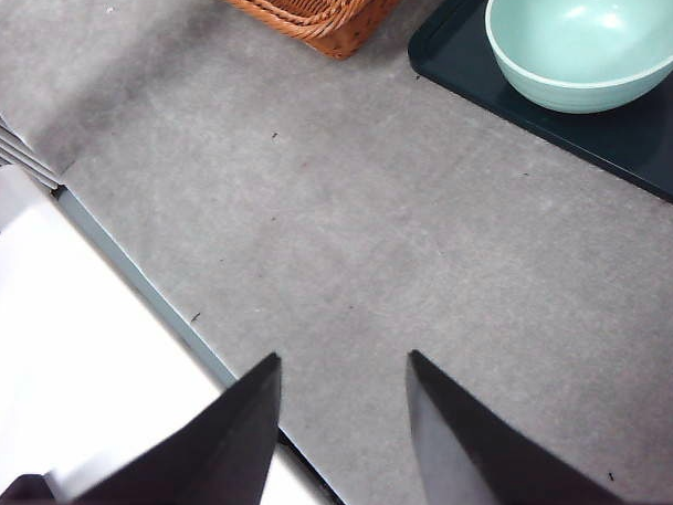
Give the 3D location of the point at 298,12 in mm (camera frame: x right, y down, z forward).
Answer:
(-33, -211, 440)

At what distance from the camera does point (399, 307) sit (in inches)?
12.47

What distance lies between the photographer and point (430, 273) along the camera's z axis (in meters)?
0.319

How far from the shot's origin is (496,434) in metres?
0.082

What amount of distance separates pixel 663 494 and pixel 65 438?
369mm

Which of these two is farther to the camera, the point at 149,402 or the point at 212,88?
the point at 212,88

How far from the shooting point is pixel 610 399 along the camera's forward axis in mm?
262

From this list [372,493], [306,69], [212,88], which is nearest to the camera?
[372,493]

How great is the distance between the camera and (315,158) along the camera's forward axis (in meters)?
0.384

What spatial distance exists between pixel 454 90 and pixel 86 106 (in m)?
0.359

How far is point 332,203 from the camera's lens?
36.3 cm

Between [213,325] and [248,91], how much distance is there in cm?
20.9

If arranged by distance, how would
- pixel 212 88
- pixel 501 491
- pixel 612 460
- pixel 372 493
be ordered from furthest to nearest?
pixel 212 88, pixel 372 493, pixel 612 460, pixel 501 491

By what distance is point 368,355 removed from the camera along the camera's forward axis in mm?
311

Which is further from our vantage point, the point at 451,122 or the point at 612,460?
the point at 451,122

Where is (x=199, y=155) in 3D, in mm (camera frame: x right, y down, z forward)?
(-116, -82, 423)

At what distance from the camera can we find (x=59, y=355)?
38.7 cm

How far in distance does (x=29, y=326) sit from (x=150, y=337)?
119 mm

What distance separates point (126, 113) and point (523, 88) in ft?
1.169

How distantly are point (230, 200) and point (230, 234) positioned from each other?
30 millimetres

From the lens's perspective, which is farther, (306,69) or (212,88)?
(212,88)

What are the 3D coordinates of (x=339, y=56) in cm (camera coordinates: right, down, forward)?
(0.3, -16.0, 40.7)

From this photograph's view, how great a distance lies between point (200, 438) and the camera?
3.26 inches
